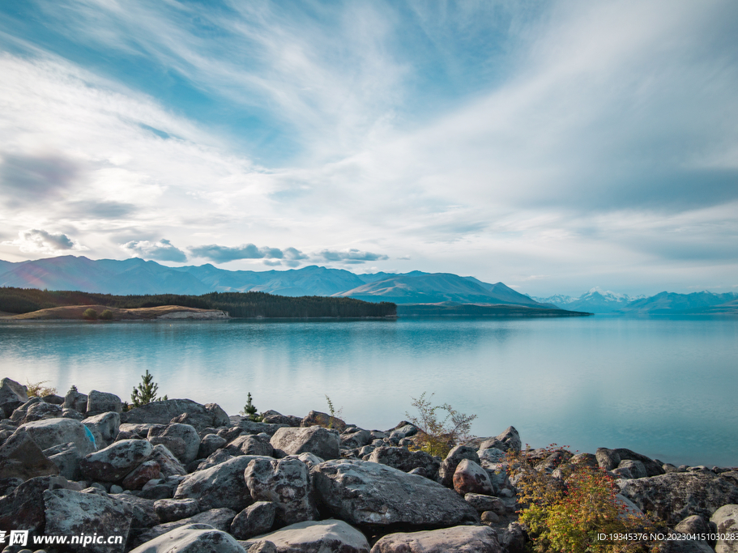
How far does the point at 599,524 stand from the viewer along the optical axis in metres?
6.13

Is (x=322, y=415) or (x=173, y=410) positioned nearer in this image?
(x=173, y=410)

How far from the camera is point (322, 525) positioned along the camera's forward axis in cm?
667

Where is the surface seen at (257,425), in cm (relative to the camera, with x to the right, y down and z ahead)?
(-392, 528, 1498)

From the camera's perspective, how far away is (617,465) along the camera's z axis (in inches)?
529

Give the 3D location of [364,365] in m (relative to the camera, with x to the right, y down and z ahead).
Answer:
(-0.44, 9.57, 45.18)

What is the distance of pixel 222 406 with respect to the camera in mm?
26673

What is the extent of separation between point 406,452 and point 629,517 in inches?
189

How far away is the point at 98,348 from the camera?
57.5 m

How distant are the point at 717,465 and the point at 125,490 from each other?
22445mm

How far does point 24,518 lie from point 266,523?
126 inches

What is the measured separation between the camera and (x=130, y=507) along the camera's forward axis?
6.42 m

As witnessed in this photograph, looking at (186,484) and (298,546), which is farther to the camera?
(186,484)

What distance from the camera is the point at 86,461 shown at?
8153 mm

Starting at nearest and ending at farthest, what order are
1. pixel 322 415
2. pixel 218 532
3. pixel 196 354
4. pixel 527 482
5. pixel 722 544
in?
pixel 218 532 < pixel 722 544 < pixel 527 482 < pixel 322 415 < pixel 196 354

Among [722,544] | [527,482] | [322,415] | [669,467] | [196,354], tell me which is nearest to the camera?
[722,544]

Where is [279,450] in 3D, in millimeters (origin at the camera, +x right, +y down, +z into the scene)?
(-2265, 4422, 10757)

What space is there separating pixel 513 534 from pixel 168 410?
13.5 meters

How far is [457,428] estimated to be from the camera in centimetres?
1777

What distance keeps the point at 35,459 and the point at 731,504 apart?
12.7 meters

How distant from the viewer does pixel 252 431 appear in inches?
557

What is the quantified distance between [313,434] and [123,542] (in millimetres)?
5544

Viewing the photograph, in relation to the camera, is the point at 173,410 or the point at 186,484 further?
the point at 173,410
